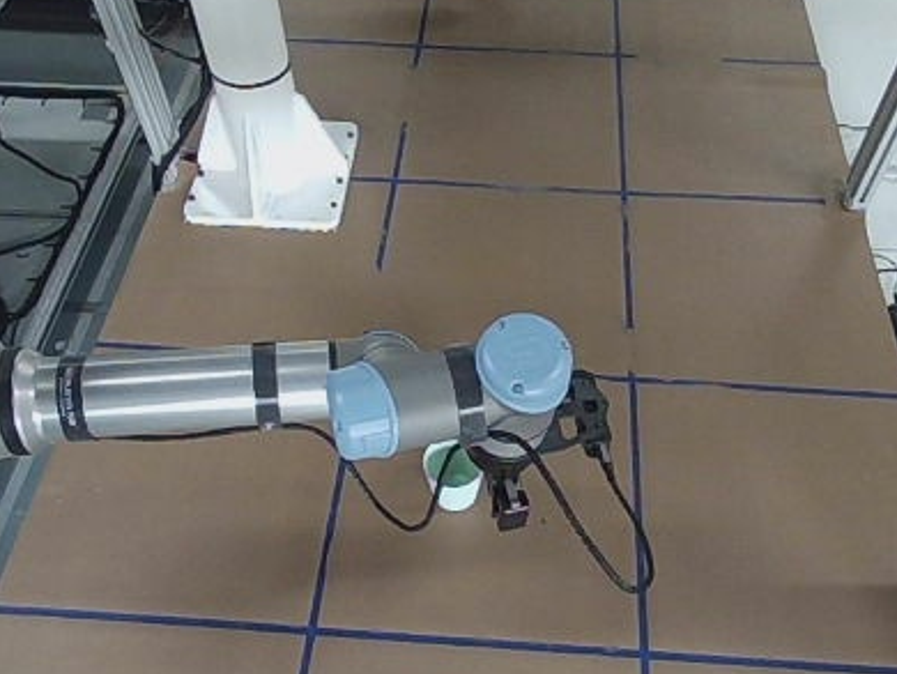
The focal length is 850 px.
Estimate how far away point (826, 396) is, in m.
1.221
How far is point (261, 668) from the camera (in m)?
1.000
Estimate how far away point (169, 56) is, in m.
1.333
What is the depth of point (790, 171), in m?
1.503
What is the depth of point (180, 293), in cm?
133.8
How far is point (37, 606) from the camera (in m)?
1.040
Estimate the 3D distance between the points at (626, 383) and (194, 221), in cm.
76.0
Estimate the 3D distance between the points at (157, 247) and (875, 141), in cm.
116.0
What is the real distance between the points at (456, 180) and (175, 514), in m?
0.739
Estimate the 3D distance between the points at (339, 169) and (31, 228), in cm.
142.6
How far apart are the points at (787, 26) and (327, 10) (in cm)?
96.3
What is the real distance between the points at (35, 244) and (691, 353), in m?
1.963
